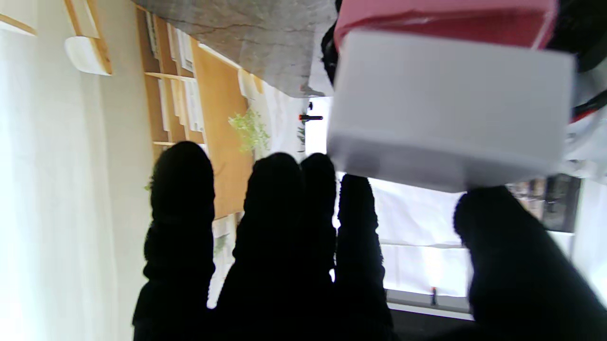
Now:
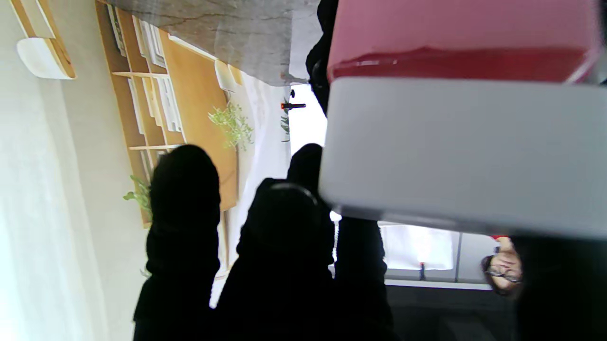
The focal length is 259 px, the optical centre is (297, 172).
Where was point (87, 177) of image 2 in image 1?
[113, 165]
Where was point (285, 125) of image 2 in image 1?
[301, 135]
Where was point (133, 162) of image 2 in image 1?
[156, 156]
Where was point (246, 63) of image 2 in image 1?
[268, 73]
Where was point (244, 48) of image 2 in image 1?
[268, 58]
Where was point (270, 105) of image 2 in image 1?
[288, 115]
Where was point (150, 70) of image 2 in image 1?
[178, 73]
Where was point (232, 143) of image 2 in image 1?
[249, 148]
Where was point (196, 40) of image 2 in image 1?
[223, 48]
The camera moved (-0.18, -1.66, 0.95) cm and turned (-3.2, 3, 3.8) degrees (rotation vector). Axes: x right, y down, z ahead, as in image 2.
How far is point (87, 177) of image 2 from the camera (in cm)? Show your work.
Match in image 1: (113, 165)
Lens distortion: small
With the camera's turn undone = (113, 165) rotated by (3.2, -3, -3.8) degrees = (91, 163)
Disparity in y = 163 - 177 = -14 px
Pixels from centre = 163 - 172 = -9 px
Depth = (focal length · move down - pixels from centre · move ahead) / disparity = (259 · (-1.66) - (-9) · 0.95) / (-14) = (-429.94 - (-8.55)) / (-14) = -421.39 / (-14) = 30.1 cm
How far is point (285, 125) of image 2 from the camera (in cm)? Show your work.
Match in image 1: (301, 135)
Lens distortion: small
With the camera's turn undone = (301, 135) rotated by (3.2, -3, -3.8) degrees = (284, 120)
Disparity in y = 120 - 125 = -5 px, too small to triangulate
Estimated depth ≈ 93.9 cm
